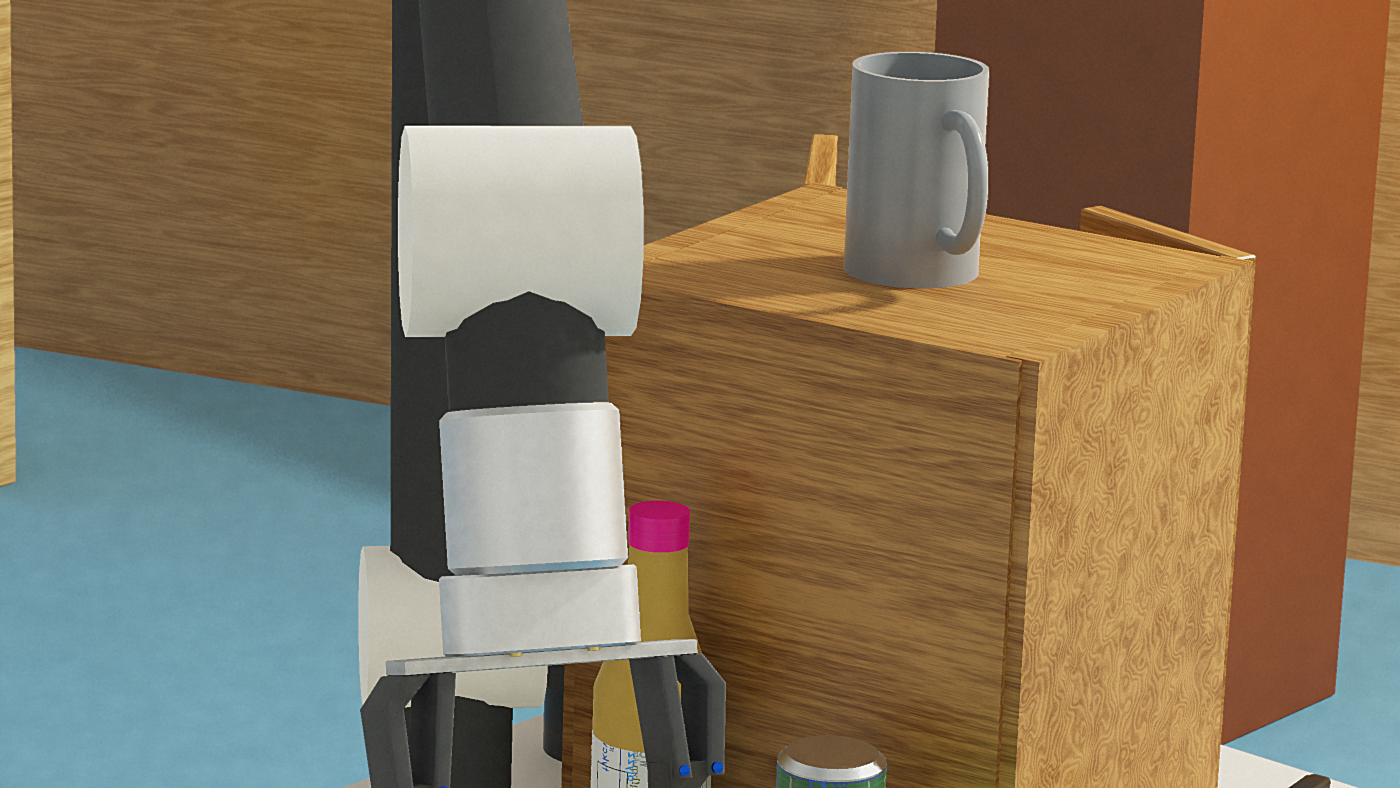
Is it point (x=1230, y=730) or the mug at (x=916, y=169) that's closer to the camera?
the mug at (x=916, y=169)

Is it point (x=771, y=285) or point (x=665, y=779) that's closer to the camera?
point (x=665, y=779)

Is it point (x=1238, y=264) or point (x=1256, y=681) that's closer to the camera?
point (x=1238, y=264)

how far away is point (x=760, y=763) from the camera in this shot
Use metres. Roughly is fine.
2.2 m

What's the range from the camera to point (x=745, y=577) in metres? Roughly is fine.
2.2 m

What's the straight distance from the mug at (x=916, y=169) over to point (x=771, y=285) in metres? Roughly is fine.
0.1 m

